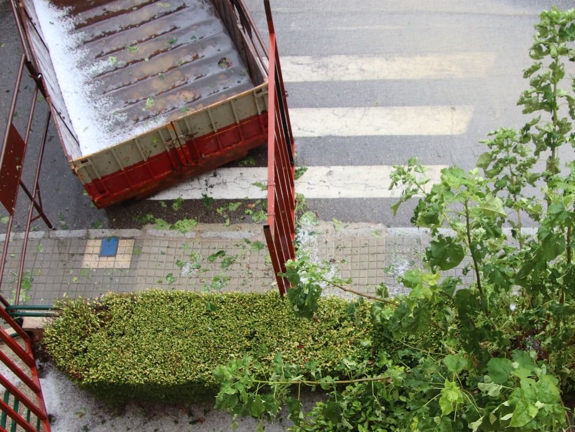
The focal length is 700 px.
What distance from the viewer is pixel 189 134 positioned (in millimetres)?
8400

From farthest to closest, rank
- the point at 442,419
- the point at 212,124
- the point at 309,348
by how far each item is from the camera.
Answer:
1. the point at 212,124
2. the point at 309,348
3. the point at 442,419

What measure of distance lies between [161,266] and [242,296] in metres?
1.59

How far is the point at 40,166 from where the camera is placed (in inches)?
363

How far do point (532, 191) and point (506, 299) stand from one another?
3321mm

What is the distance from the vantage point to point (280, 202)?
24.1 feet

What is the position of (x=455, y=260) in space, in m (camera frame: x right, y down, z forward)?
(1.13, 0.30, 4.59)

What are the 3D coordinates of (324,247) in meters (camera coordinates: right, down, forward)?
(0.45, 0.38, 8.43)

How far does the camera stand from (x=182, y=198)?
9.11 m

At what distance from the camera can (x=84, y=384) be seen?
7.20 metres

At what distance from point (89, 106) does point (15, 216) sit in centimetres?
166

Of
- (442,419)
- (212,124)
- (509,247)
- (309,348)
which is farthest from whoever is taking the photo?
(212,124)

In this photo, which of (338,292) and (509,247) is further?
(338,292)

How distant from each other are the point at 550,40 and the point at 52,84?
6173 mm

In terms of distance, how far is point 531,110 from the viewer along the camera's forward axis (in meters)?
5.68

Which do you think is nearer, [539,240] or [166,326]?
[539,240]

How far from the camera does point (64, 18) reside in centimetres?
1022

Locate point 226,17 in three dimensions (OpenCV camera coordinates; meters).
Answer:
(-0.79, -2.62, 9.43)

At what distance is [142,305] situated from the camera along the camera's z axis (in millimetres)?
7464

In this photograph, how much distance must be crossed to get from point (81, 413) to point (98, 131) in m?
3.45

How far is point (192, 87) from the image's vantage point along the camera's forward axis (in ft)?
30.5

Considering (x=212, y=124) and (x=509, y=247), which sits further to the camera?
(x=212, y=124)

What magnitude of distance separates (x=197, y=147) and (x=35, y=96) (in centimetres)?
191
